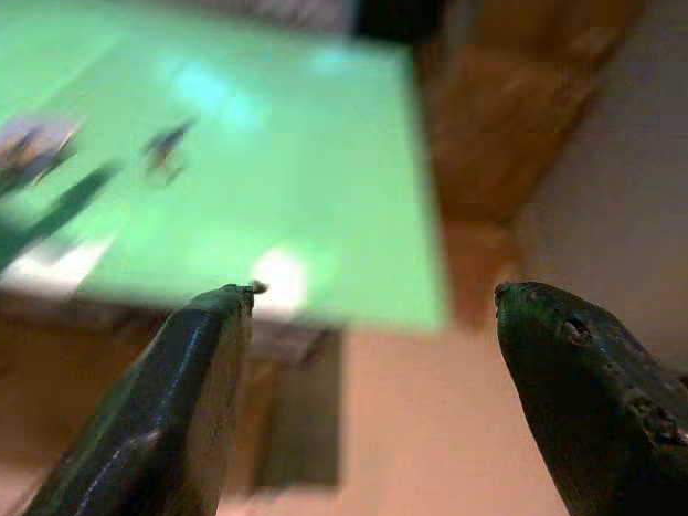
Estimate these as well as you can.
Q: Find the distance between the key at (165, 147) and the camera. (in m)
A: 0.384 meters
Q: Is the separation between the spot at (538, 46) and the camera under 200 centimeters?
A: Yep
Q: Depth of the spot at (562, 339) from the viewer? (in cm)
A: 7.4 centimeters
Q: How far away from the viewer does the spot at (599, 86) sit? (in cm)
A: 88.7 centimeters
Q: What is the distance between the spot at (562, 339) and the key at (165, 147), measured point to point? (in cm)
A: 38.1 centimeters
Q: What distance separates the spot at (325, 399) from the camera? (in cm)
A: 82.3 centimeters
